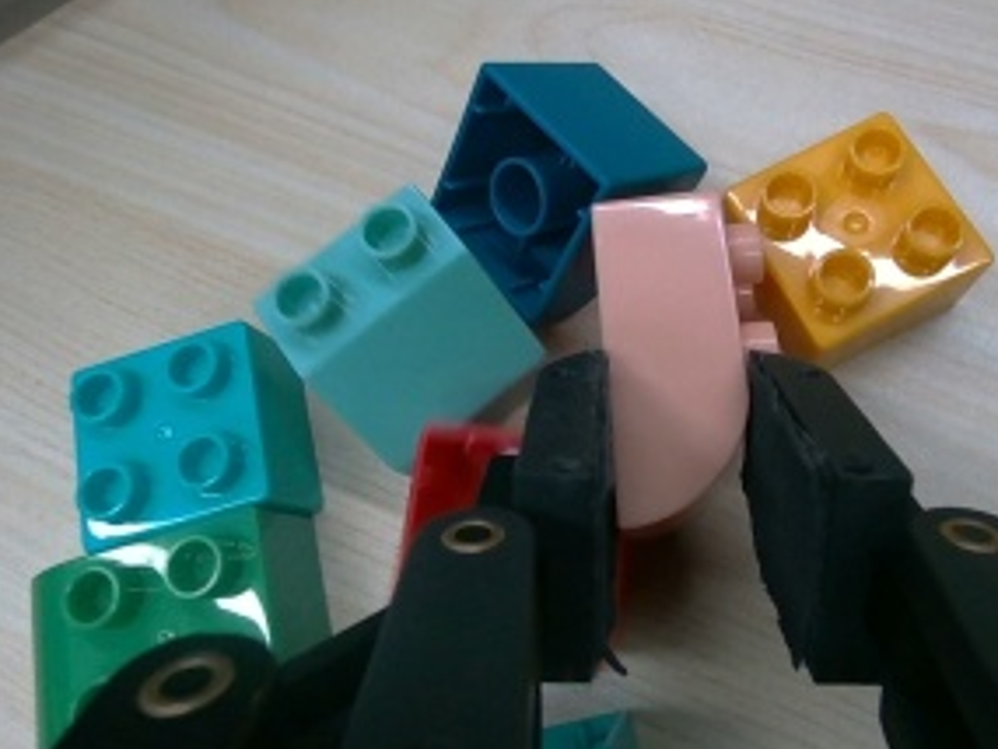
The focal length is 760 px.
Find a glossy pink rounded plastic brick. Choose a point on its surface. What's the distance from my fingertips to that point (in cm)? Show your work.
Where the fingertips would meet: pixel (671, 408), depth ≈ 11.2 cm
Glossy pink rounded plastic brick: pixel (667, 355), depth ≈ 9.3 cm
Ahead = object depth - fingertip depth = 9.3 - 11.2 = -1.9 cm
Right of the fingertips ≈ -0.2 cm
Down from the fingertips ≈ -0.8 cm
Distance = √(ahead² + right² + down²) = √((-1.9)² + (-0.2)² + (-0.8)²) = 2.1 cm
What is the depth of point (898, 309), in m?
0.12
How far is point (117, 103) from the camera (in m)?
0.17
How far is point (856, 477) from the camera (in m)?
0.07
